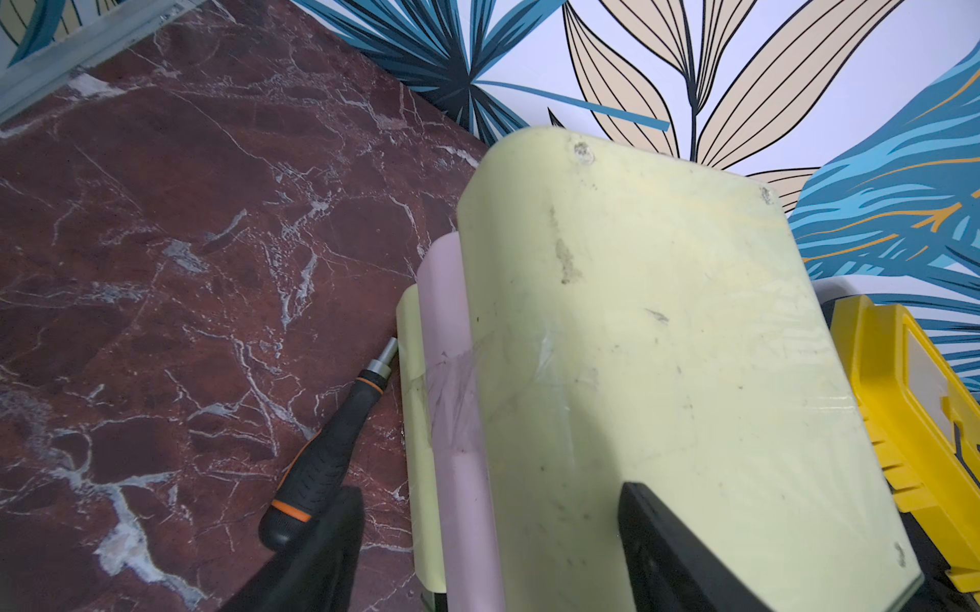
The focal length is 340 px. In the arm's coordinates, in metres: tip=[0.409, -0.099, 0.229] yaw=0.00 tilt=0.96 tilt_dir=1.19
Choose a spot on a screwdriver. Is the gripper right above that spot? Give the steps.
Screwdriver: pixel (311, 483)
Going straight down, the gripper lands at: (362, 471)
Offset right in the image ≈ -0.036 m
Offset up in the image ≈ -0.005 m
Image right, in the arm's axes = (cos(yaw), sin(yaw)) = (cos(0.00), sin(0.00)) = (1.000, 0.000)
Image up, in the arm's axes = (-sin(yaw), cos(yaw)) = (0.000, 1.000)
Move = offset right × image right + offset up × image up = -0.036 × (1.000, 0.000) + (-0.005) × (0.000, 1.000) = (-0.036, -0.005) m
Target = tip + move = (0.409, -0.099) + (-0.036, -0.005) = (0.373, -0.104) m
Length of the move = √((-0.036)² + (-0.005)²) = 0.036 m
Lined up (within 0.02 m)? 0.036 ≥ 0.02, so no
